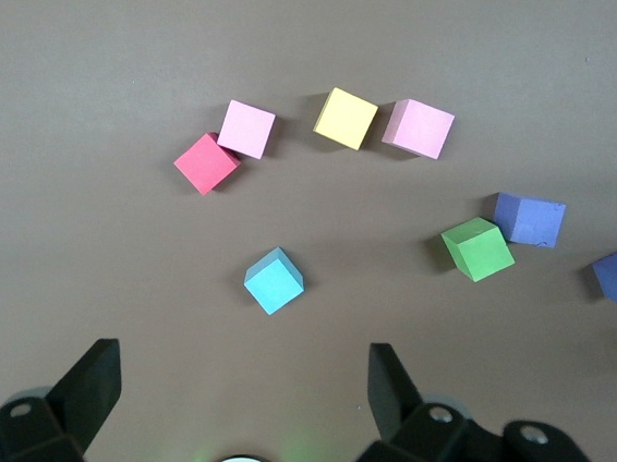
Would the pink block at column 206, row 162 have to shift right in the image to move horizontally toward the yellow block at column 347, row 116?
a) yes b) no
a
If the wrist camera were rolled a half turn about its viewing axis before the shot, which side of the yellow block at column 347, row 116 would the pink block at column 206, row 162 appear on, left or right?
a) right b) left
a
